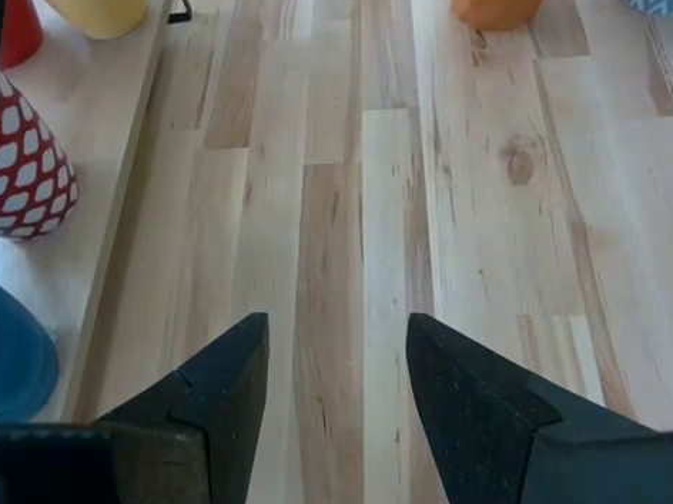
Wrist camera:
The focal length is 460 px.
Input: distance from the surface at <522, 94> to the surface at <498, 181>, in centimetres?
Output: Approximately 8.2 cm.
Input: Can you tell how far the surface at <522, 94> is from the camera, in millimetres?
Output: Somewhere near 360 mm.
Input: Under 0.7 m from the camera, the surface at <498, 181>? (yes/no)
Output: Yes
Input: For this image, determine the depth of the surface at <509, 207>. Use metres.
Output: The camera is 0.319 m from the surface at <509, 207>.
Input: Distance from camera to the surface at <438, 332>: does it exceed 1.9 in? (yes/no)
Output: Yes
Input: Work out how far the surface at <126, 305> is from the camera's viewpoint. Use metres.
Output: Its depth is about 0.308 m.
